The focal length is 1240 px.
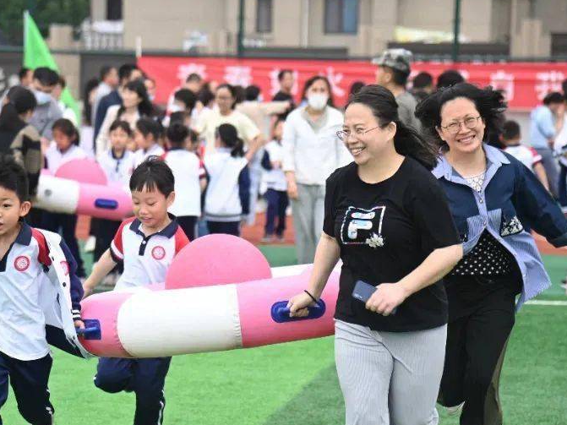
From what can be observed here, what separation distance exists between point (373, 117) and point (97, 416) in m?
3.12

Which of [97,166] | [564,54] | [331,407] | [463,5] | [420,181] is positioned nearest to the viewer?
[420,181]

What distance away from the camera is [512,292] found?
5724 mm

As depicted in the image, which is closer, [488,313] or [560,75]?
[488,313]

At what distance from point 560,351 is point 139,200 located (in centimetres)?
437

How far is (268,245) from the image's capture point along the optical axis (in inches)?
590

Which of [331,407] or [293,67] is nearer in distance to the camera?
[331,407]

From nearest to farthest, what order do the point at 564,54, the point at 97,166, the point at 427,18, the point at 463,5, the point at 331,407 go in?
the point at 331,407, the point at 97,166, the point at 564,54, the point at 463,5, the point at 427,18

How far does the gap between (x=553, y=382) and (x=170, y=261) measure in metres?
3.27

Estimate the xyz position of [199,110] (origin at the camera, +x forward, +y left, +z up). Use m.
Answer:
(14.49, 0.98, 1.20)

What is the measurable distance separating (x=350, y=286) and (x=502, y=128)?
1535 millimetres

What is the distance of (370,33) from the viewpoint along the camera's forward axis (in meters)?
37.3

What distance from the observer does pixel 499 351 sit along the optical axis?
5.67 m

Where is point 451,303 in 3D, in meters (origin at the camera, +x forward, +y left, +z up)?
(5.69, -0.77, -0.42)

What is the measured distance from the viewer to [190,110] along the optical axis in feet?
43.4

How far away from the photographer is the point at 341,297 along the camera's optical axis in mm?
4939

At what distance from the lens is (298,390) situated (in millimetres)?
7911

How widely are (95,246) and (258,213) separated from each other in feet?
22.2

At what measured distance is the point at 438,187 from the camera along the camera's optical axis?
484 centimetres

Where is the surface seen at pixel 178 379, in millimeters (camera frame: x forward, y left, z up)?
(8152, 692, -1106)

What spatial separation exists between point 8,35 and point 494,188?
1996 inches

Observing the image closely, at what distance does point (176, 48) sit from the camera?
4200 centimetres

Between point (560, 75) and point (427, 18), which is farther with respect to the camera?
point (427, 18)
